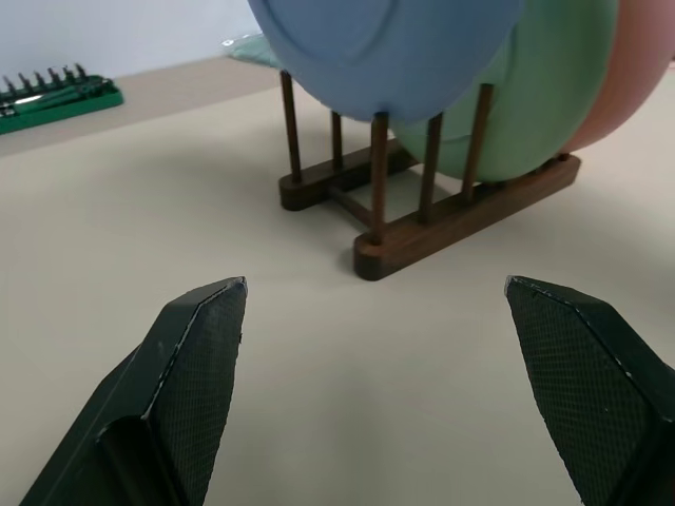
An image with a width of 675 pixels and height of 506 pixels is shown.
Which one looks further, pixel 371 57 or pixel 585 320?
pixel 371 57

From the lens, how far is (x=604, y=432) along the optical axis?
6.6 centimetres

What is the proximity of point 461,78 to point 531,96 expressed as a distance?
6.6 cm

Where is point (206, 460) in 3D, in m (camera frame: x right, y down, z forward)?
(-0.023, 0.036, 0.072)

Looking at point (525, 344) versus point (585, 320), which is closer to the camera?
point (585, 320)

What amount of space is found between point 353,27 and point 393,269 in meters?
0.131

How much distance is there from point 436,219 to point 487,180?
0.167 ft

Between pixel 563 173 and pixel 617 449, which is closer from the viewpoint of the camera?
pixel 617 449

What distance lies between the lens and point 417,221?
0.258 m

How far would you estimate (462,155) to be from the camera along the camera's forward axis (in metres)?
0.266

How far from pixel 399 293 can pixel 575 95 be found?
0.138m

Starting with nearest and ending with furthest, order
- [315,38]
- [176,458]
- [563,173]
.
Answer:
[176,458] → [315,38] → [563,173]

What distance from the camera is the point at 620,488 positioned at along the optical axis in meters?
0.063

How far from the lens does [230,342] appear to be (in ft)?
0.297

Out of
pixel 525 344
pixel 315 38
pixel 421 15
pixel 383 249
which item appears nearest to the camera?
pixel 525 344

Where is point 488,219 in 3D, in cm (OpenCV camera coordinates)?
(10.3, -2.4, 28.3)

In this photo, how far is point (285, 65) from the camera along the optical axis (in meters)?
0.240

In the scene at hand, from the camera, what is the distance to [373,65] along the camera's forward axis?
0.600 feet

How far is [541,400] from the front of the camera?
0.286 ft

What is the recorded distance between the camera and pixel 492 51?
6.66 inches

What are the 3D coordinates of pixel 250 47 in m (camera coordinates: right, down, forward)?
(-0.138, -0.329, 0.654)

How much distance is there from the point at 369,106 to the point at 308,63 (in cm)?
4.0

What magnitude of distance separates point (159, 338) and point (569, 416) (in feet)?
0.244
